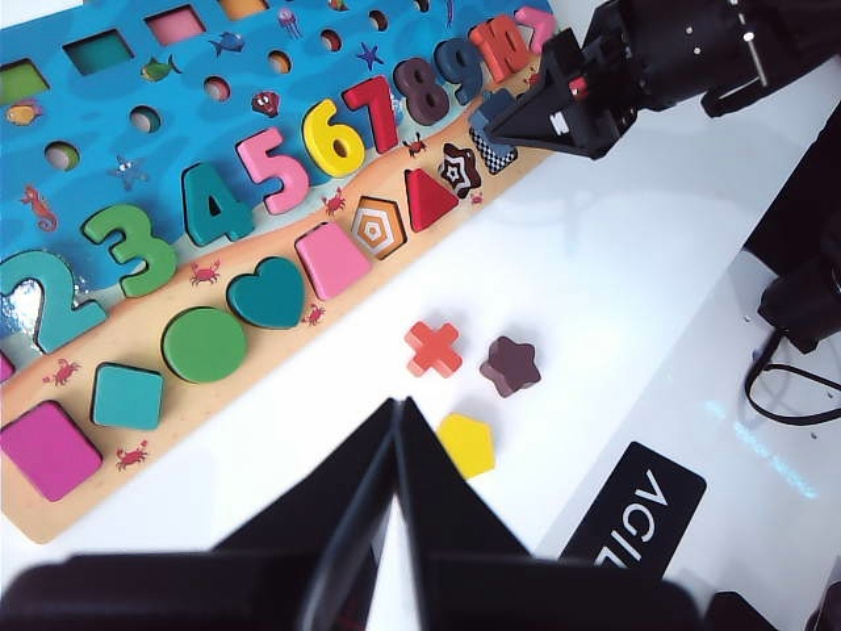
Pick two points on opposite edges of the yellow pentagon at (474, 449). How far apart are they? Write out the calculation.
Real span ≈ 3.3 cm
Edge pixels: (452, 413), (488, 470)
Apparent span = √((488 − 452)² + (470 − 413)²) = 67 px
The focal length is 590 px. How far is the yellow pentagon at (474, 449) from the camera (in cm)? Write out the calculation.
Depth = focal length × real span ÷ apparent span = 590 × 3.3 ÷ 67 = 29.1 cm
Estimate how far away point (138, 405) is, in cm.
23.8
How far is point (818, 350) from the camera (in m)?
0.519
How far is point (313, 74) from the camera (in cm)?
30.6
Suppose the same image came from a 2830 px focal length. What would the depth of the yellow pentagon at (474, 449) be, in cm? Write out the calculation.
Depth = focal length × real span ÷ apparent span = 2830 × 3.3 ÷ 67 = 139.4 cm
